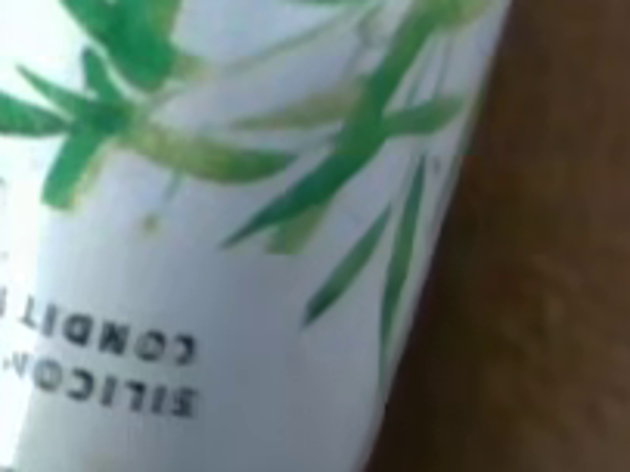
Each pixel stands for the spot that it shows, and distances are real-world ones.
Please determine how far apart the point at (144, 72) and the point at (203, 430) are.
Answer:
2.6 cm.
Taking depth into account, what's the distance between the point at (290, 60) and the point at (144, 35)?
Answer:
1.0 cm.
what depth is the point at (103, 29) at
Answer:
6.5 cm.
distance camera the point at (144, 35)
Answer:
6.5 cm.
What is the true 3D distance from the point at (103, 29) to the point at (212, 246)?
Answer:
1.7 cm.
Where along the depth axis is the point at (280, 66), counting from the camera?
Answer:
6.8 cm.
